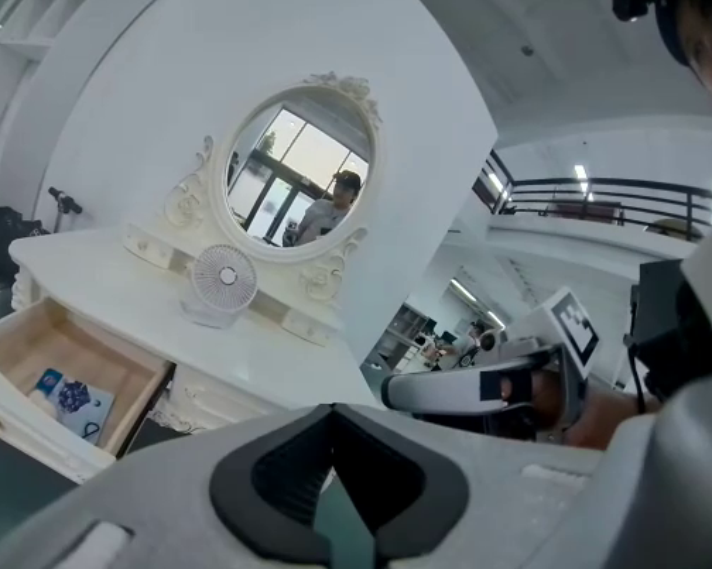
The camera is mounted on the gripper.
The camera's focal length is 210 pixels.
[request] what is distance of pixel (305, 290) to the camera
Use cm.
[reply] around 72.8 centimetres
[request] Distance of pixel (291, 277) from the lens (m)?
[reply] around 0.706 metres
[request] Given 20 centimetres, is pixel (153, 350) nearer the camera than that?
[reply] no
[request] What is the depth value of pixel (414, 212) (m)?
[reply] around 0.830 metres
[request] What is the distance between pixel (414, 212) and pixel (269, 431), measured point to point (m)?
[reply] around 0.877 metres
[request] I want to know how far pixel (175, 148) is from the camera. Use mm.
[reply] around 490 millimetres
